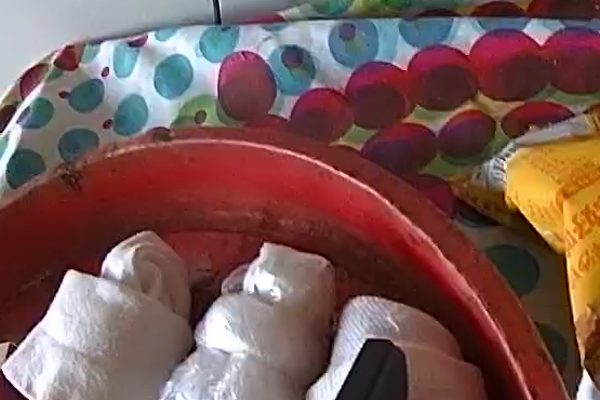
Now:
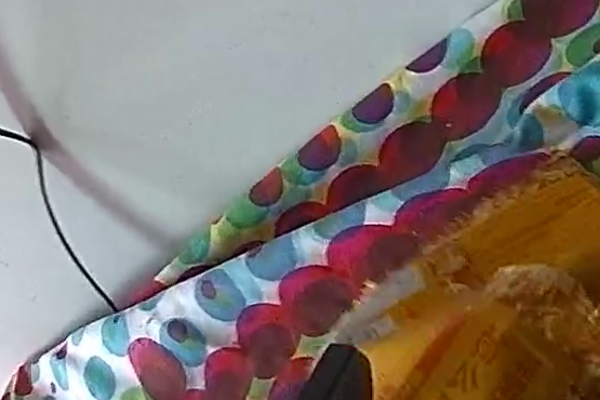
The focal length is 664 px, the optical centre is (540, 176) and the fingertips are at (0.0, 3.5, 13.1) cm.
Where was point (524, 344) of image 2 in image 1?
out of view
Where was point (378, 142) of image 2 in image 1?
out of view
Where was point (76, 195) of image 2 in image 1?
out of view
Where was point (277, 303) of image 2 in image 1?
[403, 69]
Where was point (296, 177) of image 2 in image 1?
out of view
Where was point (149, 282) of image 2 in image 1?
[266, 14]
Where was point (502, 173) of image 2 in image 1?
out of view
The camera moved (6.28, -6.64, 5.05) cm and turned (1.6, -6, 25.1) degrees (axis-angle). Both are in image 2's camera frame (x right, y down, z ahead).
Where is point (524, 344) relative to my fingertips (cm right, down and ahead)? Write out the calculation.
Match in image 1: out of view, so can't triangulate
Depth by eye ≈ 12.3 cm
Right of the camera = (x - centre x) × depth / focal length = (524 - 540) × 12.3 / 664 = -0.3 cm
Down from the camera = (y - centre y) × depth / focal length = (344 - 176) × 12.3 / 664 = 3.1 cm
Offset = (right, down, depth) - fingertips = (-0.3, 3.1, 12.3) - (0.0, 3.5, 13.1) = (-0.3, -0.4, -0.8) cm
Would the fingertips close on that exact spot? yes
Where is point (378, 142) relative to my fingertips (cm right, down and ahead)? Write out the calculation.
Match in image 1: out of view, so can't triangulate
Depth by eye ≈ 27.2 cm
Right of the camera = (x - centre x) × depth / focal length = (378 - 540) × 27.2 / 664 = -6.6 cm
Down from the camera = (y - centre y) × depth / focal length = (142 - 176) × 27.2 / 664 = -1.4 cm
Offset = (right, down, depth) - fingertips = (-6.6, -1.4, 27.2) - (0.0, 3.5, 13.1) = (-6.6, -4.9, 14.1) cm
Would the fingertips close on that exact spot? no
